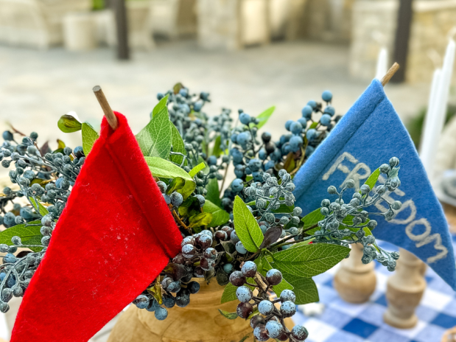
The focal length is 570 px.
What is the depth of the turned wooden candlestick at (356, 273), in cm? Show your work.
Edges: (355, 243), (355, 303)
Real size ≈ 12.2 cm
Size in the image = 303 - 243 = 60 px
Depth = focal length * real size / size in the image = 570 * 12.2 / 60 = 115.9 cm
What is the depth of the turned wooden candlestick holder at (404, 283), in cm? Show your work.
Edges: (413, 254), (395, 327)
Real size ≈ 14.3 cm
Size in the image = sqrt((413 - 395)^2 + (327 - 254)^2) = 75 px
Depth = focal length * real size / size in the image = 570 * 14.3 / 75 = 108.7 cm
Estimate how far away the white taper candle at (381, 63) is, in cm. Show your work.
Edges: (384, 47), (380, 80)
Real size ≈ 6.0 cm
Size in the image = sqrt((384 - 380)^2 + (80 - 47)^2) = 33 px
Depth = focal length * real size / size in the image = 570 * 6.0 / 33 = 103.6 cm
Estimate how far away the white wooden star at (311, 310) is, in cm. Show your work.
Edges: (298, 309), (324, 307)
Real size ≈ 5.3 cm
Size in the image = sqrt((324 - 298)^2 + (309 - 307)^2) = 26 px
Depth = focal length * real size / size in the image = 570 * 5.3 / 26 = 116.2 cm
